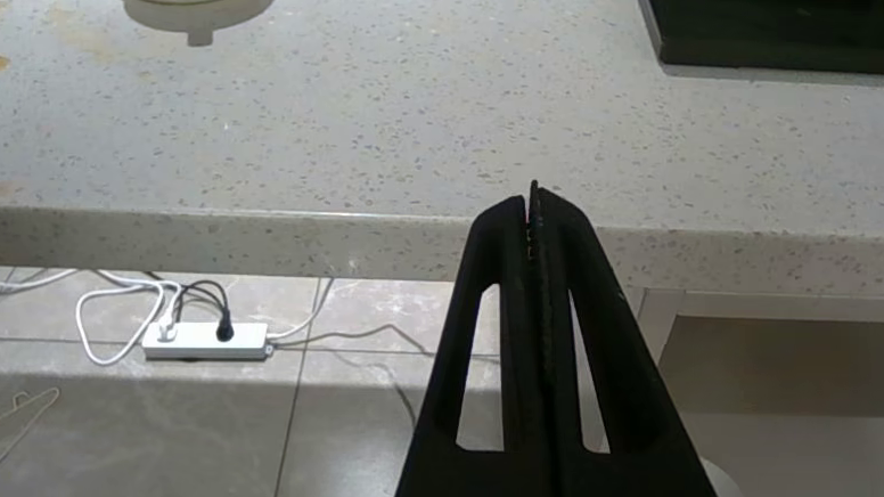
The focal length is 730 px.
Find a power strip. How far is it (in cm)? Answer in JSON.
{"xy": [195, 344], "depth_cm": 129.9}
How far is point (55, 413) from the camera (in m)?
1.200
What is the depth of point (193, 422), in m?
1.200
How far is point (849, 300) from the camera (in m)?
0.336
